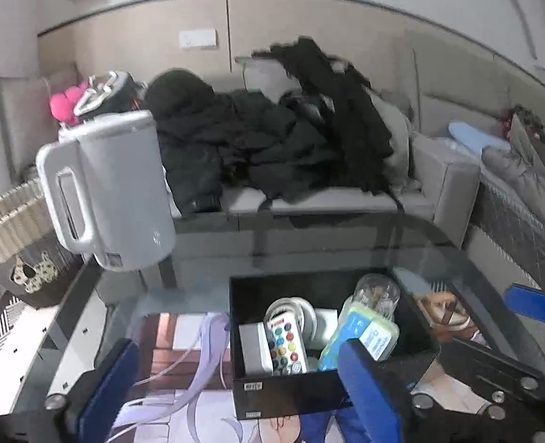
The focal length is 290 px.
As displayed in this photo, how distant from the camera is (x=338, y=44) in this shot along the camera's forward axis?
4.115 ft

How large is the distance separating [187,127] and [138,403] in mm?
908

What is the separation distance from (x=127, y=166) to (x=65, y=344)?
0.813ft

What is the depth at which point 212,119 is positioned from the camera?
0.981 meters

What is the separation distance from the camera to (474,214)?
0.995m

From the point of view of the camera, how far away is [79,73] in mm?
1121

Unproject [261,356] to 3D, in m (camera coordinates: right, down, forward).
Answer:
(-0.007, 0.112, 0.224)

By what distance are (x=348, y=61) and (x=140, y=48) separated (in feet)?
3.262

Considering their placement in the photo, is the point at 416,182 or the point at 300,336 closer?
the point at 300,336

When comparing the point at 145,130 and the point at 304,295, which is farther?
the point at 145,130

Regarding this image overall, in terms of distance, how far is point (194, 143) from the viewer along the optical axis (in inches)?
35.90

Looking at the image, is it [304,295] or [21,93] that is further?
[21,93]

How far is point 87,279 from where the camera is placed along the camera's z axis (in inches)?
14.90

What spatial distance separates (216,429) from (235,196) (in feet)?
2.299

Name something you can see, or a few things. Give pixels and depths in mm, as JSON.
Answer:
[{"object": "white kettle", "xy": [113, 195], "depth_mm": 354}]

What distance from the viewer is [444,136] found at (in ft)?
4.315

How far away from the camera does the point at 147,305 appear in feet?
1.108

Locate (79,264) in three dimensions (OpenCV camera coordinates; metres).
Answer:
(-0.755, 0.150, 0.946)
